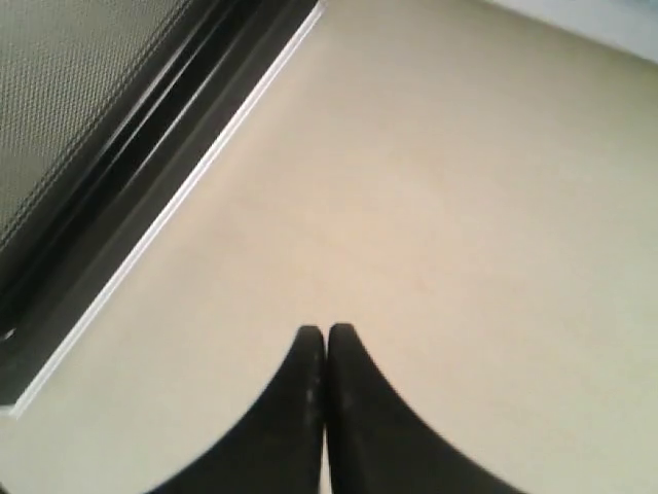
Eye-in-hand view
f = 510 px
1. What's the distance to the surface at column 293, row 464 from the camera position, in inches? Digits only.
2.6
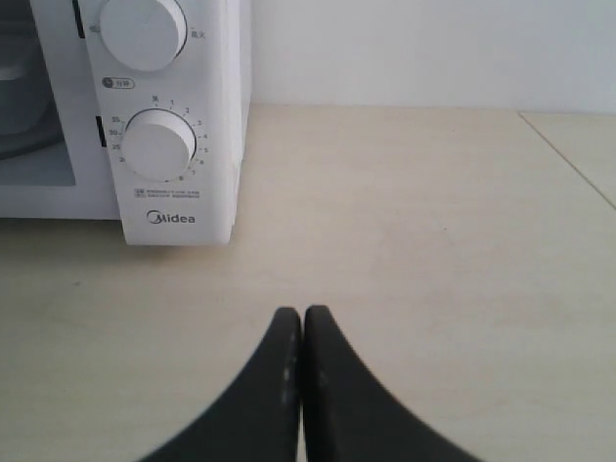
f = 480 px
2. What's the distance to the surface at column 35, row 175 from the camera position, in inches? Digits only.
15.1
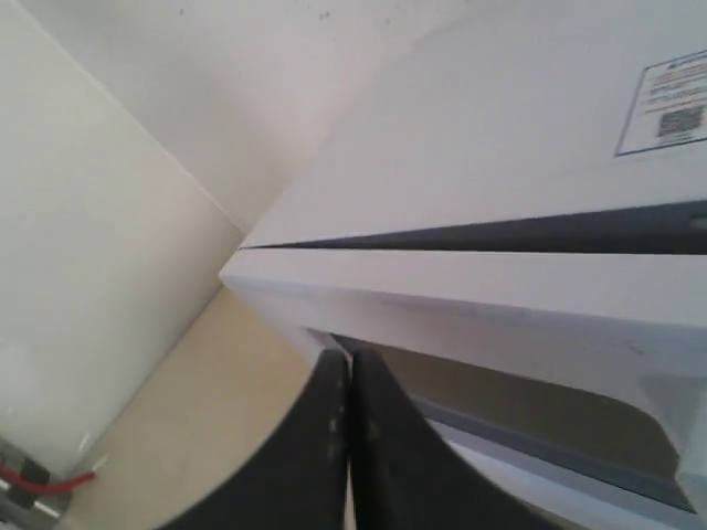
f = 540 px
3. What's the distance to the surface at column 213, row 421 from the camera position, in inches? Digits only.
29.7
